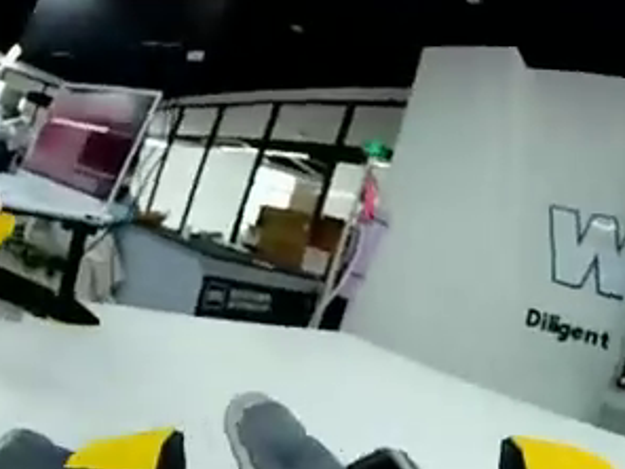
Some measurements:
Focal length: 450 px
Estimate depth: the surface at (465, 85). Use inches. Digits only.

110.2

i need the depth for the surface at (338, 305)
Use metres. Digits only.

2.972

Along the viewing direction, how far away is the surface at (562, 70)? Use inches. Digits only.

98.7

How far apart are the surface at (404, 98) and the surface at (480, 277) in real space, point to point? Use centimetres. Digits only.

194.4

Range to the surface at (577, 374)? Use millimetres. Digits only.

2110

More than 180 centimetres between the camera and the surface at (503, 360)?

Yes

